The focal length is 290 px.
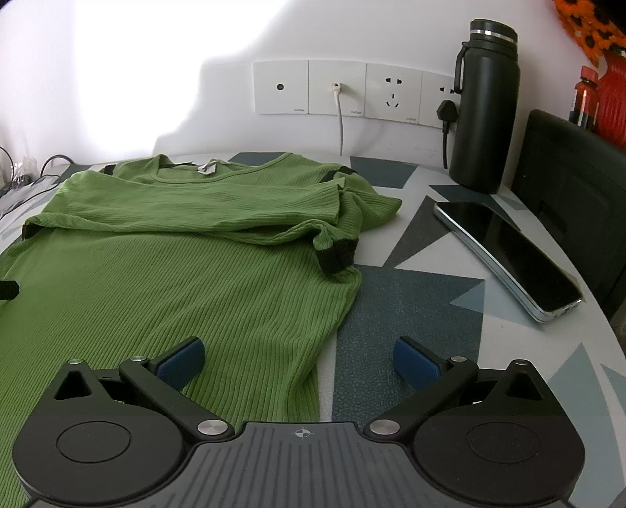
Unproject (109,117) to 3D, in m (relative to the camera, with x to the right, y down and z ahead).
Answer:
(-0.388, -0.316, 0.437)

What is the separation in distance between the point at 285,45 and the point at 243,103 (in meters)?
0.12

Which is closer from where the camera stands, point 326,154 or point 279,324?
point 279,324

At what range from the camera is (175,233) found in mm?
241

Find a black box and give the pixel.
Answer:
(574, 219)

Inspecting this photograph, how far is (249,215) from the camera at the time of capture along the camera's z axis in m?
0.23

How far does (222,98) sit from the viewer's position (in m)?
0.41

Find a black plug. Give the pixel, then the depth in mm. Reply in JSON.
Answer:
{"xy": [446, 110], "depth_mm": 348}

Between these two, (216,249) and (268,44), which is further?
(268,44)

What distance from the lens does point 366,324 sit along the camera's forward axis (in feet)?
0.56

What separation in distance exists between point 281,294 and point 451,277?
12.9 cm

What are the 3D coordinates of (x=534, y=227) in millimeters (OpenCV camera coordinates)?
(290, -55, 271)

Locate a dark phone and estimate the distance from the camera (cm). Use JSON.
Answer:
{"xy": [508, 254], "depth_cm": 20.3}

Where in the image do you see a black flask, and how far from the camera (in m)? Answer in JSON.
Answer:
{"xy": [483, 109], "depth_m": 0.277}

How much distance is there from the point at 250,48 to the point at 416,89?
26.1 centimetres

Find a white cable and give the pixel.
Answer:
(341,125)

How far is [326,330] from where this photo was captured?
0.523 feet

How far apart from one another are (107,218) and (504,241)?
398mm

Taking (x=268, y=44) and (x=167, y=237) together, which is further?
(x=268, y=44)

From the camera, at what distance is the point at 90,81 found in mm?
383

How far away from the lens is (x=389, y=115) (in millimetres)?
386

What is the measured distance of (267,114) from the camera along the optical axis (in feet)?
1.36
